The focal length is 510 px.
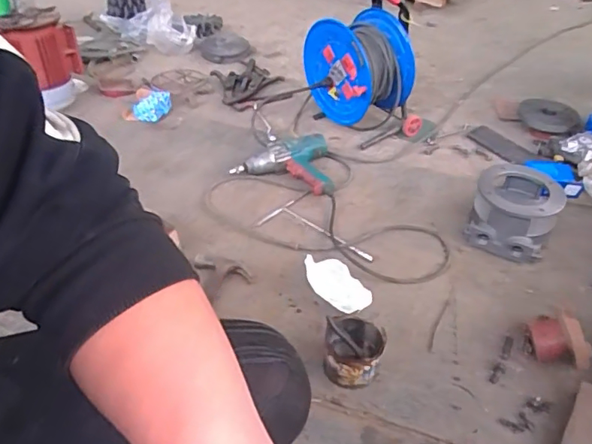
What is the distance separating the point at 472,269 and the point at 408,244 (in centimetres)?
15.3

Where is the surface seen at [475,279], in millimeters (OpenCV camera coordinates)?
(402, 127, 1121)

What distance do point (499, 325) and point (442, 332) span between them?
0.401ft

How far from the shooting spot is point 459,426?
0.853 m

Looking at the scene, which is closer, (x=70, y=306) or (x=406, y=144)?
(x=70, y=306)

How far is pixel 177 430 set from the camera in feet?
0.947

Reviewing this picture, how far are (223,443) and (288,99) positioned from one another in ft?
4.995

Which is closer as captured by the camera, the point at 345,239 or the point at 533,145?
the point at 345,239

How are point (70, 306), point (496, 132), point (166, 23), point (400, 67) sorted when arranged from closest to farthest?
1. point (70, 306)
2. point (400, 67)
3. point (496, 132)
4. point (166, 23)

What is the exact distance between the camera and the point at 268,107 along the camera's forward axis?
1.756 meters

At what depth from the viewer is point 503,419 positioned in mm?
857

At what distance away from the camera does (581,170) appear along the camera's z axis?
1.386m

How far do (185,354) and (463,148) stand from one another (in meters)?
1.373

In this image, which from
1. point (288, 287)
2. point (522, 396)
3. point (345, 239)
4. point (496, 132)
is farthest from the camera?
point (496, 132)

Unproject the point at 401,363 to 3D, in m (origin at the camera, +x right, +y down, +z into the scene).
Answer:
(0.195, 0.258, 0.939)

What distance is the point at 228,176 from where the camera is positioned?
136.7 centimetres

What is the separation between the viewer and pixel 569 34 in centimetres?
238.1

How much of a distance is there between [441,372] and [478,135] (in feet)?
2.954

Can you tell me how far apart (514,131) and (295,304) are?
1022mm

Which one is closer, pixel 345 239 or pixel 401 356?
pixel 401 356

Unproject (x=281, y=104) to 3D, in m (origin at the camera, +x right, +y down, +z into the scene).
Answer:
(-0.047, -0.399, 1.733)

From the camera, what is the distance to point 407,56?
1461 millimetres

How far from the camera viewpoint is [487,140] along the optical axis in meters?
1.554
